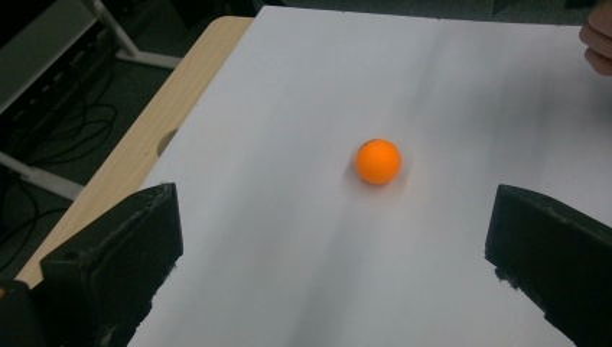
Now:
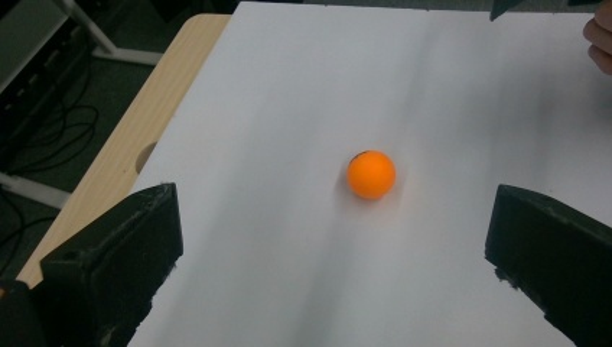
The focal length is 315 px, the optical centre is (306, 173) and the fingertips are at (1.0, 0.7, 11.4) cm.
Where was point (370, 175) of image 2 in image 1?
[377, 162]
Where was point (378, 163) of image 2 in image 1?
[385, 151]
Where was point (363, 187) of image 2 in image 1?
[370, 173]
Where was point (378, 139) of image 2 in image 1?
[387, 129]
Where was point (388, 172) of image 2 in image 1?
[395, 160]
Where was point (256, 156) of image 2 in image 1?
[268, 147]
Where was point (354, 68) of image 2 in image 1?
[367, 68]
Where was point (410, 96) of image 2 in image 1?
[418, 93]
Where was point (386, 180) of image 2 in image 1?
[392, 166]
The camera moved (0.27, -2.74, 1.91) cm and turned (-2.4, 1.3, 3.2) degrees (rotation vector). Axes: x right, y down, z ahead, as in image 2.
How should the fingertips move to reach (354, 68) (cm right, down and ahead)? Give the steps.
In image 1: (367, 68)
Lens distortion: small
Without the rotation = (367, 68) rotated by (2.4, -1.3, -3.2) degrees = (354, 50)
Shift in y = 50 - 68 = -18 px
Pixels from centre = 50 - 173 = -123 px
Depth = (focal length × move down - pixels from centre × move ahead) / shift = (315 × (-2.74) - (-123) × 1.91) / (-18) = (-863.1 - (-234.93)) / (-18) = -628.17 / (-18) = 34.9 cm
Right of the camera = (x - centre x) × depth / focal length = (354 - 306) × 34.9 / 315 = 5.3 cm
Down from the camera = (y - centre y) × depth / focal length = (68 - 173) × 34.9 / 315 = -11.6 cm
From the fingertips = (right, down, depth) - fingertips = (5.3, -11.6, 34.9) - (1.0, 0.7, 11.4) = (4.3, -12.3, 23.5) cm
Between the fingers? no
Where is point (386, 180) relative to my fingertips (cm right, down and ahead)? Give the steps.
In image 1: (392, 166)
Lens distortion: small
Without the rotation = (392, 166) rotated by (2.4, -1.3, -3.2) degrees = (384, 148)
Shift in y = 148 - 180 = -32 px
Pixels from centre = 148 - 173 = -25 px
Depth = (focal length × move down - pixels from centre × move ahead) / shift = (315 × (-2.74) - (-25) × 1.91) / (-32) = (-863.1 - (-47.75)) / (-32) = -815.35 / (-32) = 25.5 cm
Right of the camera = (x - centre x) × depth / focal length = (386 - 306) × 25.5 / 315 = 6.5 cm
Down from the camera = (y - centre y) × depth / focal length = (180 - 173) × 25.5 / 315 = 0.6 cm
From the fingertips = (right, down, depth) - fingertips = (6.5, 0.6, 25.5) - (1.0, 0.7, 11.4) = (5.5, -0.1, 14.1) cm
Between the fingers? no
